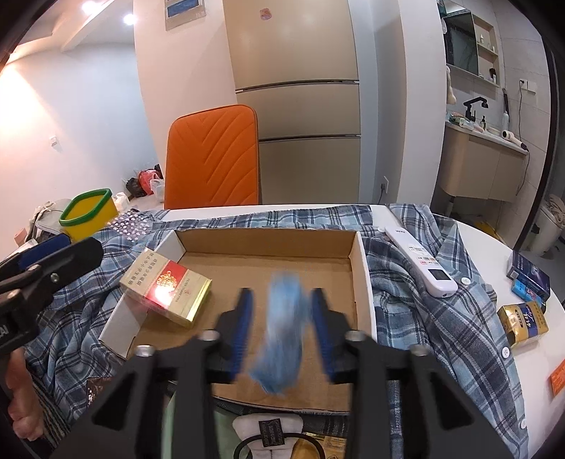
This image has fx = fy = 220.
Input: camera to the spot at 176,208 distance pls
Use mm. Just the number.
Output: 664
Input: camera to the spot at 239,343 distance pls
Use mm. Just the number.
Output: 70
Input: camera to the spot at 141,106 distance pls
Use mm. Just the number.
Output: 2320
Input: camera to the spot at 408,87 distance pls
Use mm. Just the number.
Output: 727
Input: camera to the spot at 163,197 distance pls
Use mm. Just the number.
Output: 2173
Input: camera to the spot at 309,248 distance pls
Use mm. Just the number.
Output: 255
